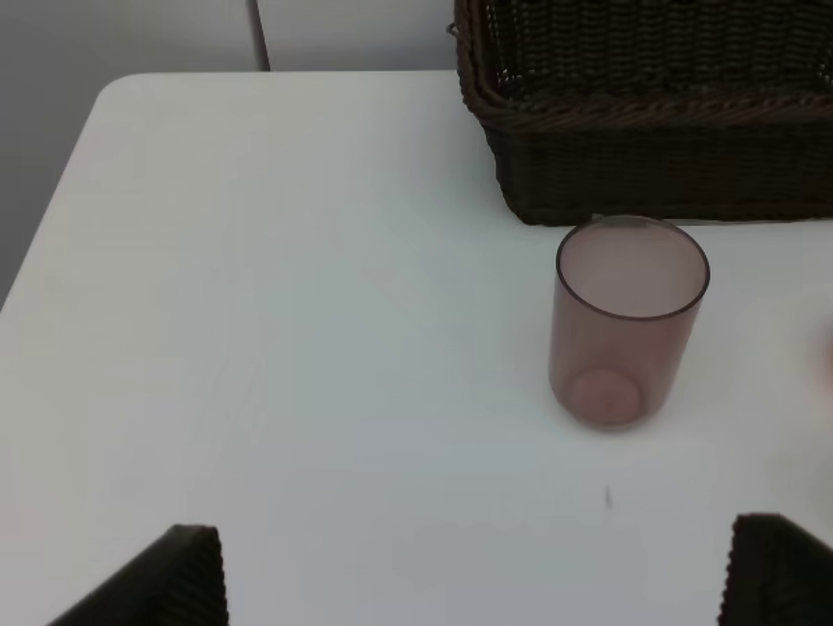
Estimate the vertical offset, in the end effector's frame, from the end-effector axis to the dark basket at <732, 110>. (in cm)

up: 1.0

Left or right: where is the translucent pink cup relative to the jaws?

right

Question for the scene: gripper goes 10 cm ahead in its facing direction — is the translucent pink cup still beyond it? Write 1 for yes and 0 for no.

1

